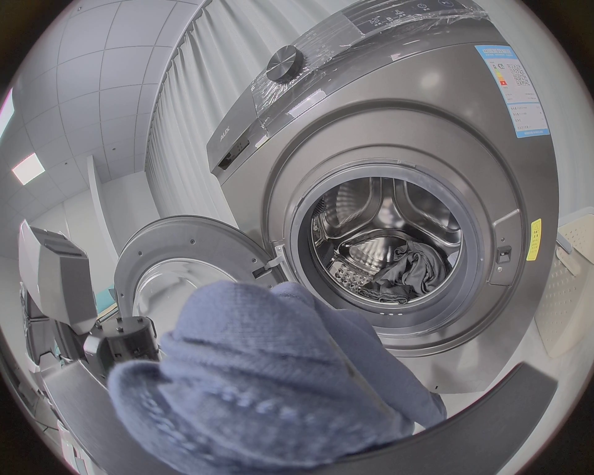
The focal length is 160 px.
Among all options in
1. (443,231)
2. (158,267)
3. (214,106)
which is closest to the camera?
(158,267)

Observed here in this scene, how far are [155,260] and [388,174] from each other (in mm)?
429

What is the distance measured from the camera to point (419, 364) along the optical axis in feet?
0.779

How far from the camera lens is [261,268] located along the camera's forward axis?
0.322m

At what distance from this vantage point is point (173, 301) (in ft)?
0.911

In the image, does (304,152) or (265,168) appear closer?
(304,152)

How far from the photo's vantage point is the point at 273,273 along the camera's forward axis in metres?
0.331

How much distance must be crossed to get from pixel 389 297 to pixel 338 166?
29.2cm

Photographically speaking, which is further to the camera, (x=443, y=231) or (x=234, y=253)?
(x=443, y=231)

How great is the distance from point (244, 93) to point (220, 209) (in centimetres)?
125.7

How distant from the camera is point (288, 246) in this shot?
33.2 cm

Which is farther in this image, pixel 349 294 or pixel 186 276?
pixel 349 294

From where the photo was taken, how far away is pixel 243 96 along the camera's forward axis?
0.744 feet

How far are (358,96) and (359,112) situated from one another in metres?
0.020

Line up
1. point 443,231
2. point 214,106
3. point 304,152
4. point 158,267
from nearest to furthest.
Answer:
point 304,152
point 158,267
point 443,231
point 214,106

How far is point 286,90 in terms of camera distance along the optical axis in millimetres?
174

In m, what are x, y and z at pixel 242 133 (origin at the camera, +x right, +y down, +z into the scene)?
(-0.100, -0.186, 0.250)

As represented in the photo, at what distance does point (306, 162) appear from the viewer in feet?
0.754

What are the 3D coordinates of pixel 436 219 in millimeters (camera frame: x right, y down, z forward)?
(398, -51, 371)

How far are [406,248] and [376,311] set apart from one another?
0.191 meters

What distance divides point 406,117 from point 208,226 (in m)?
0.355

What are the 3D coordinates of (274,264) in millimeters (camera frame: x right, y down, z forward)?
(-50, 59, 338)

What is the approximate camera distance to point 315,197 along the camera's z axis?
0.243 m
